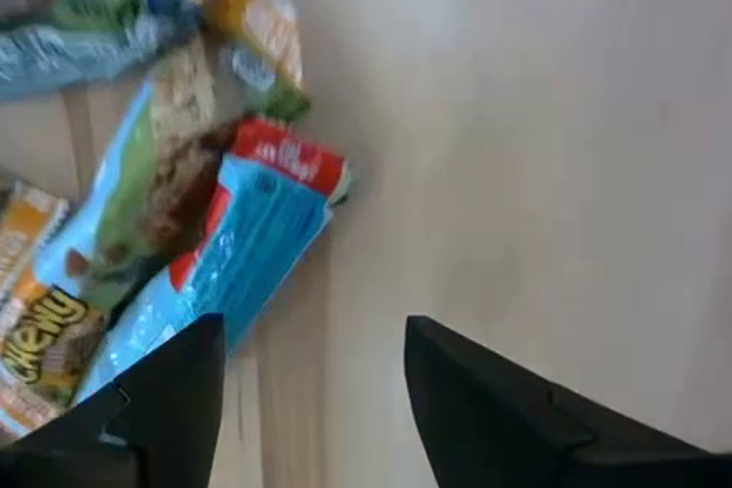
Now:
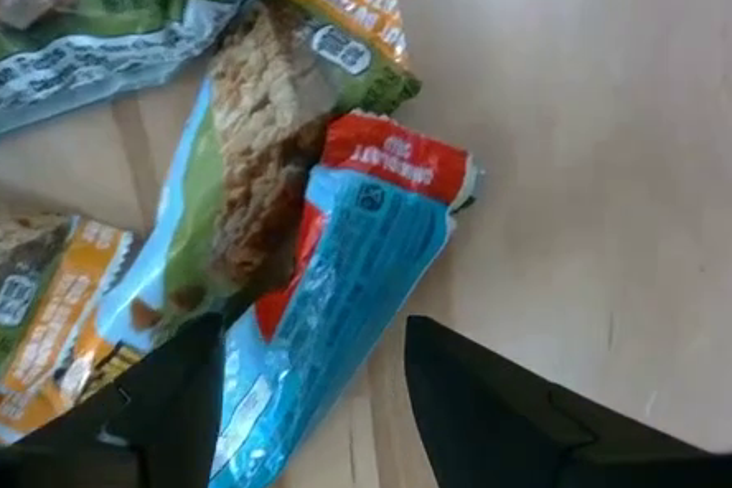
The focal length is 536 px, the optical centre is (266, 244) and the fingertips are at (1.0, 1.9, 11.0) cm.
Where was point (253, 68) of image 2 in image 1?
[185, 75]
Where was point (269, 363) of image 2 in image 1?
[177, 311]
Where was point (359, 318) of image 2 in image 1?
[252, 277]
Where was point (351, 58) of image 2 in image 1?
[260, 77]
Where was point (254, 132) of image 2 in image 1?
[181, 125]
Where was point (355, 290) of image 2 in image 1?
[250, 255]
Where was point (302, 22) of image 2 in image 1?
[225, 45]
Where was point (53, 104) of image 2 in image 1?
[13, 85]
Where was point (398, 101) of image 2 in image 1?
[293, 114]
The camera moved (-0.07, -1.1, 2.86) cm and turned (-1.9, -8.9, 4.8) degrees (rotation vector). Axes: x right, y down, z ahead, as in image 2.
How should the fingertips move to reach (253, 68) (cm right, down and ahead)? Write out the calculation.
Match in image 1: (185, 75)
Lens distortion: small
Corrected for the turn = (185, 75) rotated by (1.9, 8.9, -4.8) degrees = (254, 62)
Parallax in y = 62 - 68 = -6 px, too small to triangulate
Estimated depth: about 9.6 cm
Right of the camera = (x - centre x) * depth / focal length = (253 - 266) * 9.6 / 536 = -0.2 cm
Down from the camera = (y - centre y) * depth / focal length = (68 - 244) * 9.6 / 536 = -3.2 cm
From the fingertips = (right, down, depth) - fingertips = (-0.2, -3.2, 9.6) - (1.0, 1.9, 11.0) = (-1.2, -5.1, -1.4) cm
If I closed now, would that point be between the fingertips? no
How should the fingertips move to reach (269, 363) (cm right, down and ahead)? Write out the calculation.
Match in image 1: (177, 311)
Lens distortion: small
Corrected for the turn = (177, 311) rotated by (1.9, 8.9, -4.8) degrees = (266, 296)
Parallax in y = 296 - 363 = -67 px
Pixels from centre = 296 - 244 = 52 px
Depth = (focal length * move down - pixels from centre * move ahead) / parallax = (536 * (-1.1) - 52 * 2.86) / (-67) = (-589.6 - 148.72) / (-67) = -738.32 / (-67) = 11.0 cm
Right of the camera = (x - centre x) * depth / focal length = (269 - 266) * 11.0 / 536 = 0.1 cm
Down from the camera = (y - centre y) * depth / focal length = (363 - 244) * 11.0 / 536 = 2.4 cm
From the fingertips = (right, down, depth) - fingertips = (0.1, 2.4, 11.0) - (1.0, 1.9, 11.0) = (-0.9, 0.5, 0.0) cm
If I closed now, would that point be between the fingertips? yes
